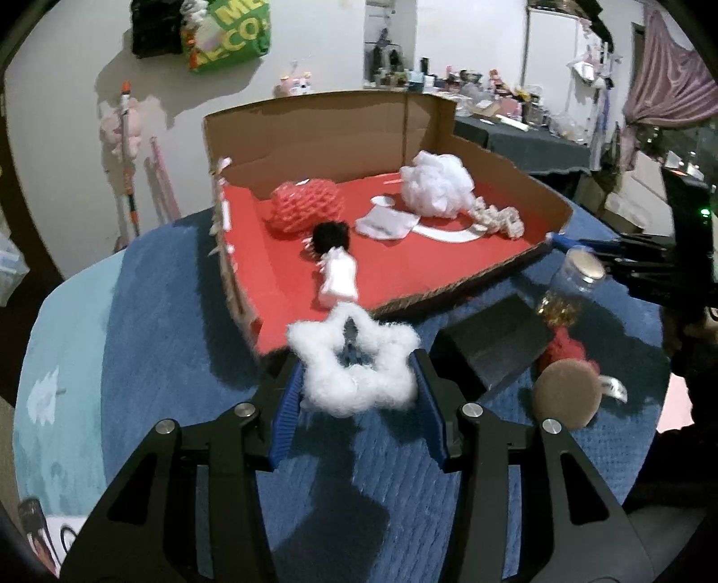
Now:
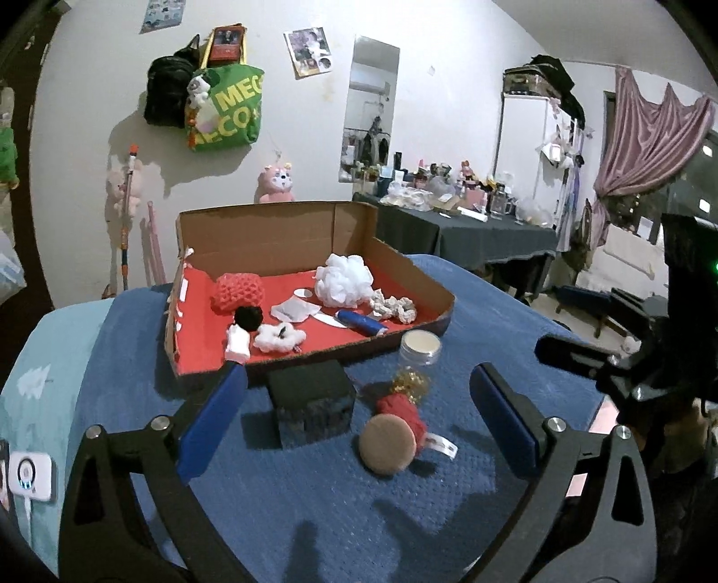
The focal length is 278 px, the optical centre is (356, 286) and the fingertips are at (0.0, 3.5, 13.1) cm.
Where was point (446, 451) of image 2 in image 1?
[617, 395]
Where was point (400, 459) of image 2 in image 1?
[586, 412]
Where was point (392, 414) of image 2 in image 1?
[571, 357]
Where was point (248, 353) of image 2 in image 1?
[355, 292]
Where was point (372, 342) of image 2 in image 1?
[511, 262]
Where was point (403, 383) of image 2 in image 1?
[556, 315]
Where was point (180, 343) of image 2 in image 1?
[243, 292]
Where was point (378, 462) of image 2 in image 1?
[559, 419]
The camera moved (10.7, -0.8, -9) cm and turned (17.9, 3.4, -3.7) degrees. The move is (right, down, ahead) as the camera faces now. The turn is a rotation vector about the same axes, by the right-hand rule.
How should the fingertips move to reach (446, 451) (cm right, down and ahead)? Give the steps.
Match in image 1: (617, 395)
Lens distortion: too large to triangulate
Depth by eye ≈ 18.9 cm
Right of the camera ≈ 7.4 cm
Down from the camera ≈ 13.6 cm
From the fingertips = (right, down, depth) - fingertips = (7.4, 13.6, 18.9) - (0.0, 3.5, 13.1) = (7.4, 10.1, 5.8) cm
Between the fingers? no
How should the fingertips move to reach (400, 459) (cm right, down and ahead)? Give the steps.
Match in image 1: (586, 412)
Lens distortion: too large to triangulate
Depth by eye ≈ 18.6 cm
Right of the camera ≈ 3.5 cm
Down from the camera ≈ 13.6 cm
From the fingertips = (right, down, depth) - fingertips = (3.5, 13.6, 18.6) - (0.0, 3.5, 13.1) = (3.5, 10.1, 5.5) cm
Between the fingers? no
